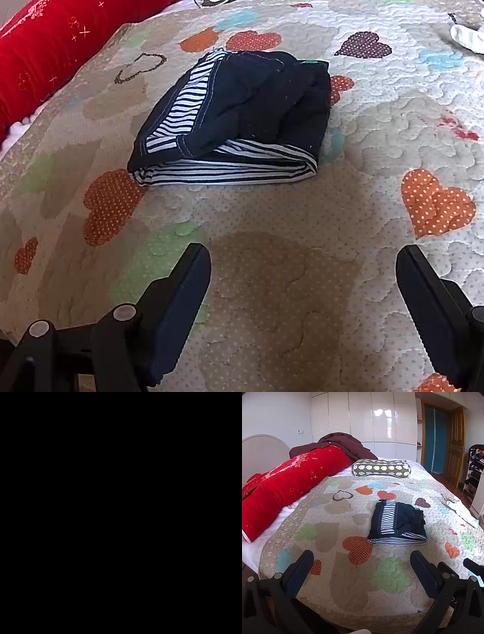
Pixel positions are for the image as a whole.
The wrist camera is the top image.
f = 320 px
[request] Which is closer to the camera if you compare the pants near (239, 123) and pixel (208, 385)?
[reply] pixel (208, 385)
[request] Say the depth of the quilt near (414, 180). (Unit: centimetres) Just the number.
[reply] 21.1
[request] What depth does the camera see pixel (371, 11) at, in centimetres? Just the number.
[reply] 42.6
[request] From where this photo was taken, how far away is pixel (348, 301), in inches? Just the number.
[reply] 6.8
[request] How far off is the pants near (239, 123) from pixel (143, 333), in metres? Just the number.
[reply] 0.188
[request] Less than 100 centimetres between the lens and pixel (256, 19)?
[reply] Yes
